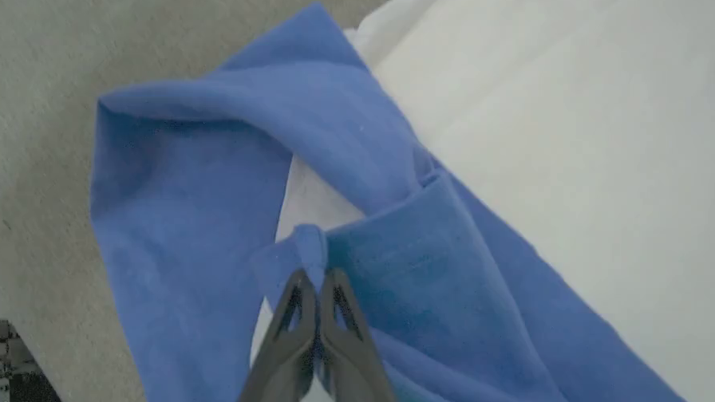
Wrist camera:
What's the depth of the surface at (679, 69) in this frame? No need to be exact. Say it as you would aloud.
Seven inches.
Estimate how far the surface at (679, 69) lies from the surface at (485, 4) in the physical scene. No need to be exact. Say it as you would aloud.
Three inches.
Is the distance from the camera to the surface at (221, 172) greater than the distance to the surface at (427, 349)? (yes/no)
Yes.
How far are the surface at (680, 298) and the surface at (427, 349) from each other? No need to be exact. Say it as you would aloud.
Three inches.
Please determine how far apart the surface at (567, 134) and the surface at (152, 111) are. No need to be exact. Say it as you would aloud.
Seven inches.
